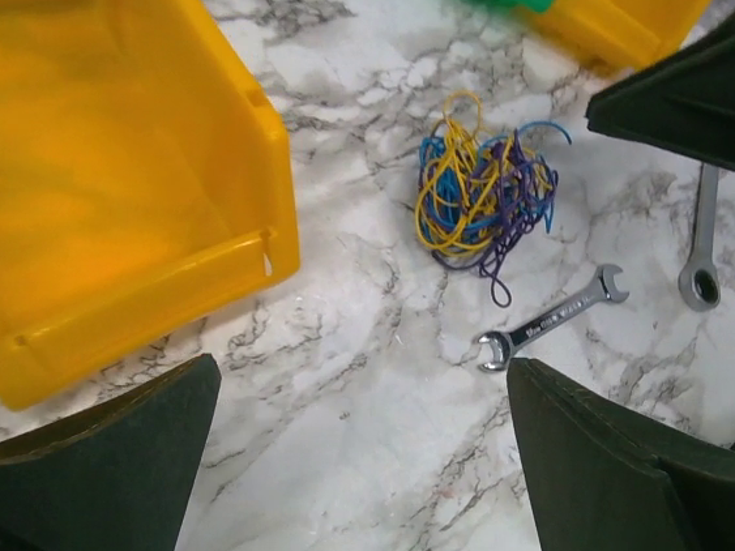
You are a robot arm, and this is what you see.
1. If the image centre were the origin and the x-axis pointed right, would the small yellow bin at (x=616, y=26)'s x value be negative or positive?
positive
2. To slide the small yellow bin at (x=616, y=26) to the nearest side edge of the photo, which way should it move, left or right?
right
